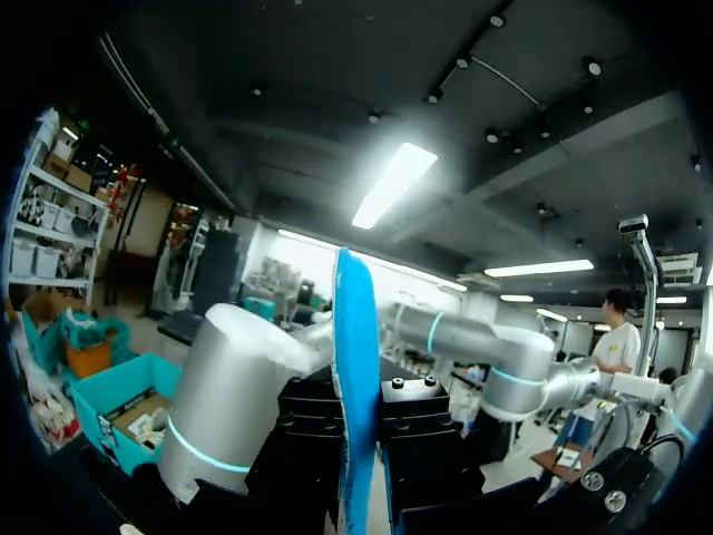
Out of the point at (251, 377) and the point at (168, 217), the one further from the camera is the point at (168, 217).
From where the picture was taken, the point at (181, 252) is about 3.01 m away.
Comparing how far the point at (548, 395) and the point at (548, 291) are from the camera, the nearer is the point at (548, 395).
